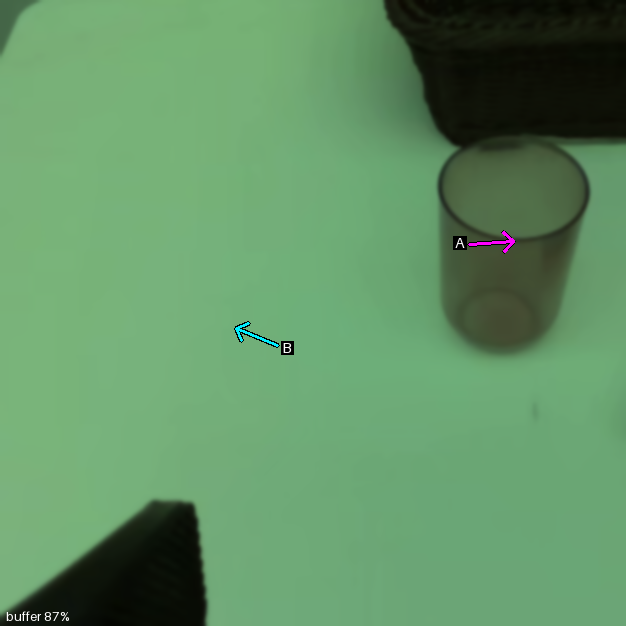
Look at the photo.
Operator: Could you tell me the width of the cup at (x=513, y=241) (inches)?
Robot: about 2.5 inches
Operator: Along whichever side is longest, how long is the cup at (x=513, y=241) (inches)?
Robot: about 4.5 inches
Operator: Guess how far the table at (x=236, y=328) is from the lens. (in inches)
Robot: about 18.2 inches
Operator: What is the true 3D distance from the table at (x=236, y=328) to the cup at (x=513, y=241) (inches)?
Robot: about 7.0 inches
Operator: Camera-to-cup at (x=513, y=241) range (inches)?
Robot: about 14.4 inches
